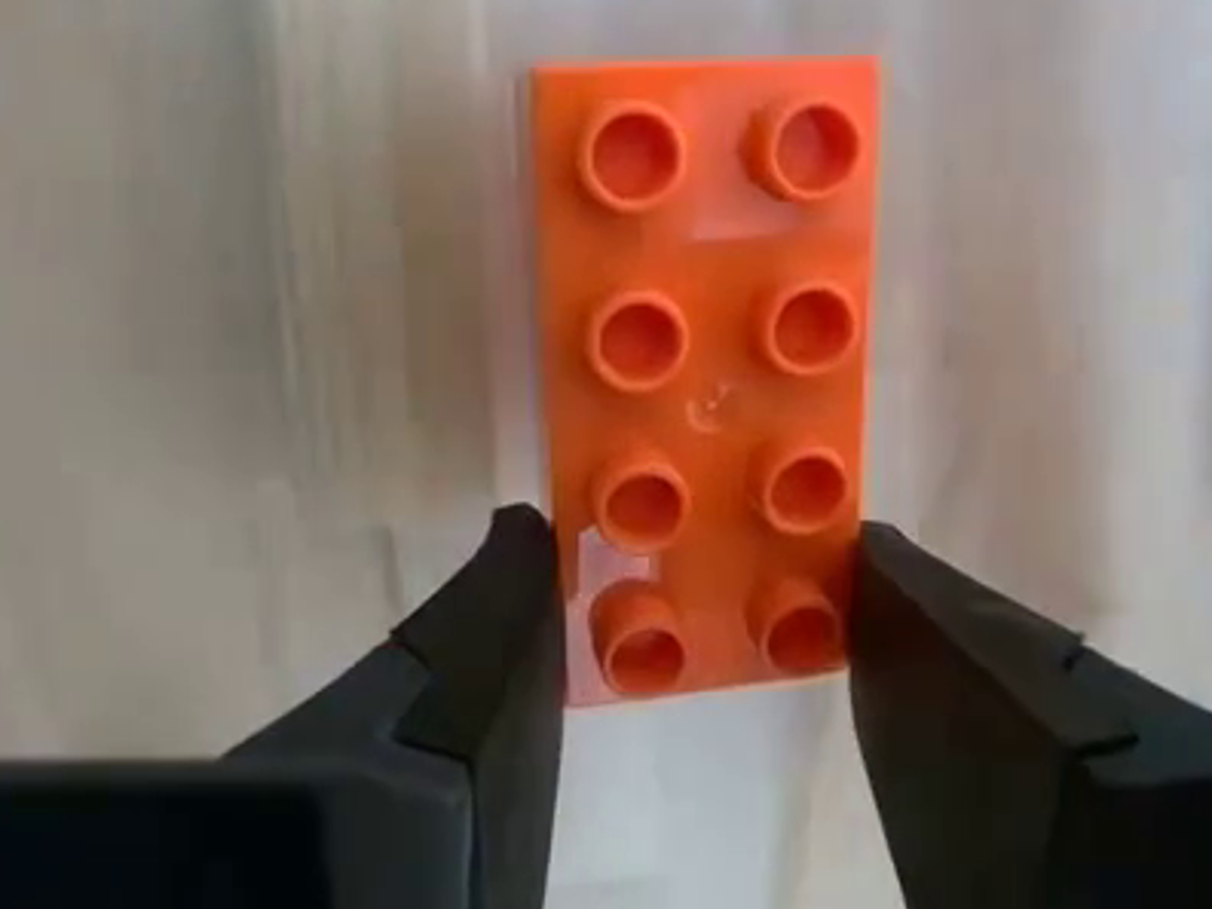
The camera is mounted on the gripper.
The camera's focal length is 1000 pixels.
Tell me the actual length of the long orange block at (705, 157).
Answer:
6 centimeters
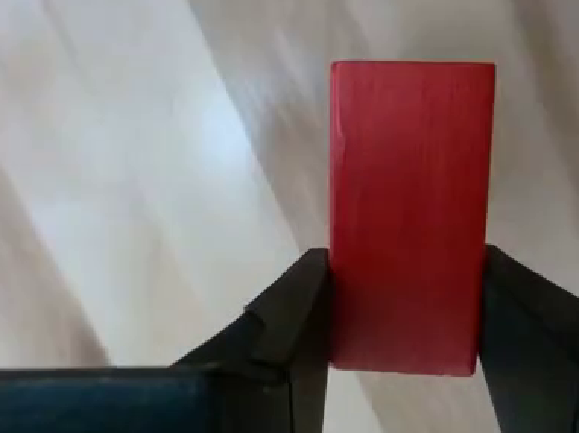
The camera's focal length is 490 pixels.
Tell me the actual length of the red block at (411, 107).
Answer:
6 centimeters
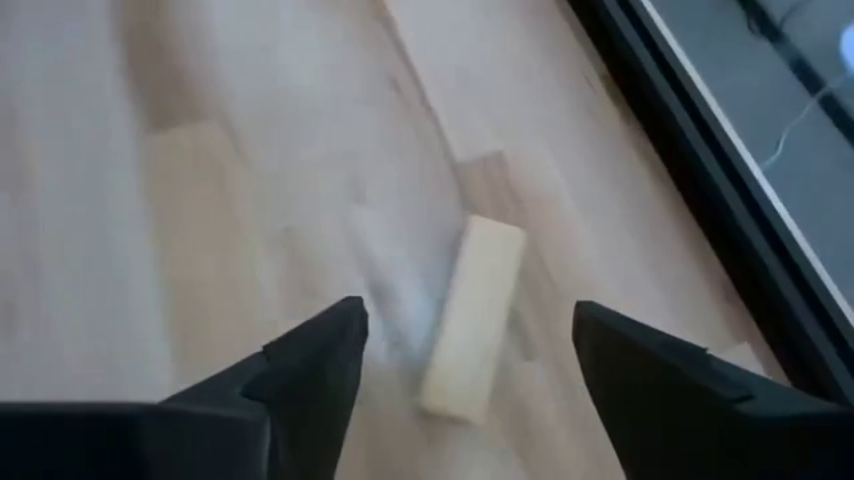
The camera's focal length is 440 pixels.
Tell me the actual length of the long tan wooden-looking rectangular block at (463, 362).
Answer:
8 centimeters
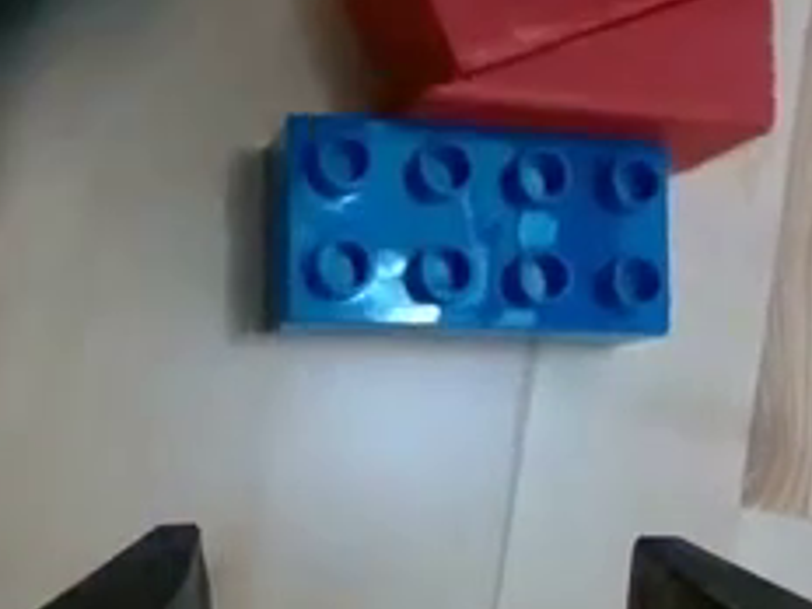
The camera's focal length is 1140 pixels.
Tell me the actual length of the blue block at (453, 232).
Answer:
7 centimeters
